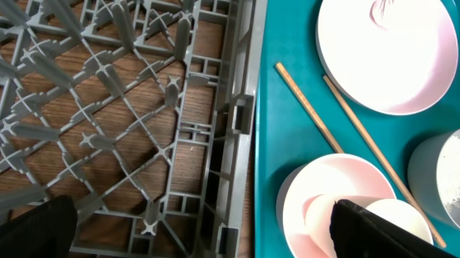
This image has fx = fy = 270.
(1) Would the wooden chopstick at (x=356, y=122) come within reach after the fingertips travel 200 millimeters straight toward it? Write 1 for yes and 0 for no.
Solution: 0
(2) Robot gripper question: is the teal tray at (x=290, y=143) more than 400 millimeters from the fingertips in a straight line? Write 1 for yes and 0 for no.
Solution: 0
